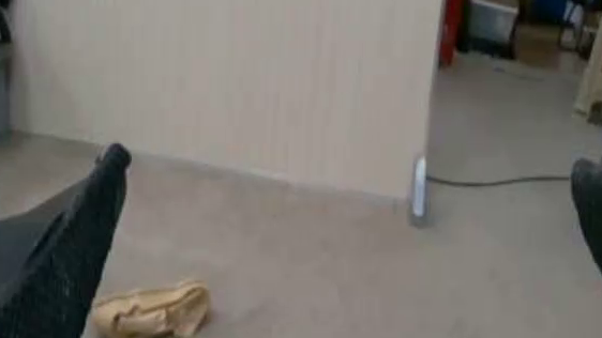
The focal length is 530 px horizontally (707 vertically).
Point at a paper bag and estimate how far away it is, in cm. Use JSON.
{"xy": [153, 313], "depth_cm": 83.8}
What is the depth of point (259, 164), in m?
1.500
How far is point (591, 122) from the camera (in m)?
2.567
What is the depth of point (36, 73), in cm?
151.1
